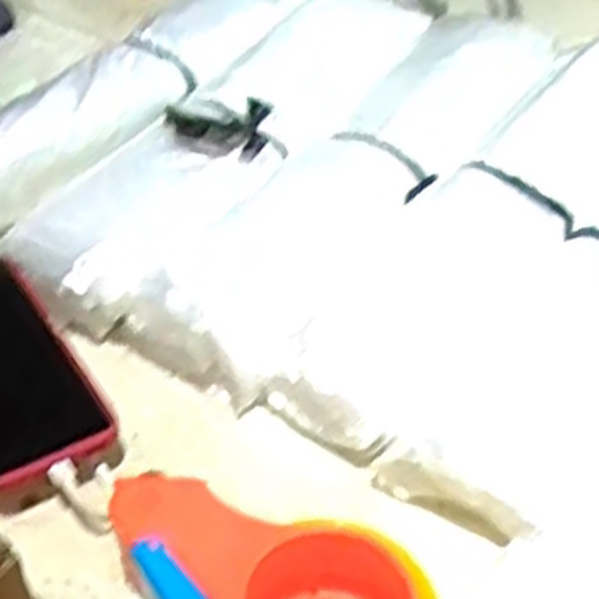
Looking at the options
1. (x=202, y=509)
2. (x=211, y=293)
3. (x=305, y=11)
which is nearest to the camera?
(x=202, y=509)

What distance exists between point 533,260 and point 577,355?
0.243ft

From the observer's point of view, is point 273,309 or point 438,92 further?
point 438,92

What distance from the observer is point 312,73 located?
0.778 m

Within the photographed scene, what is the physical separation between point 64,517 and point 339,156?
0.973ft

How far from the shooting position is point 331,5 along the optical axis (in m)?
0.845

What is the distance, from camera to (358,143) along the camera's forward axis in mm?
724

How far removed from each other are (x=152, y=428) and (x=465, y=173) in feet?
0.846

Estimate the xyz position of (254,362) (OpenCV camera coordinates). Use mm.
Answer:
(-25, 34, 596)

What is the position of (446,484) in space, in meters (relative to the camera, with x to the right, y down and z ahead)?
(0.072, 0.091, 0.539)

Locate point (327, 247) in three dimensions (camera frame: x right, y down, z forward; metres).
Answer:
(0.016, -0.029, 0.622)

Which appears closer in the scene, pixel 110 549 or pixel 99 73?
pixel 110 549

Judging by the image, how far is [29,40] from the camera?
2.936ft

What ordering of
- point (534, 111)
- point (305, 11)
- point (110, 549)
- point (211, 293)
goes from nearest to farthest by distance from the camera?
point (110, 549)
point (211, 293)
point (534, 111)
point (305, 11)

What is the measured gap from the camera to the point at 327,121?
0.744 metres

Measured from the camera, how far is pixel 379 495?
57.6cm

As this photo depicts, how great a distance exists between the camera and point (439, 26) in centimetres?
83.2

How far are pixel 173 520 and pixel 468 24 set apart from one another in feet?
1.648

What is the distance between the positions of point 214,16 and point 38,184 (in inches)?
8.73

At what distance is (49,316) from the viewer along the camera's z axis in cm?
64.5

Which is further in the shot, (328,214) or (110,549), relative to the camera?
(328,214)

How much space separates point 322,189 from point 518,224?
12.2cm

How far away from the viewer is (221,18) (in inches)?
33.20
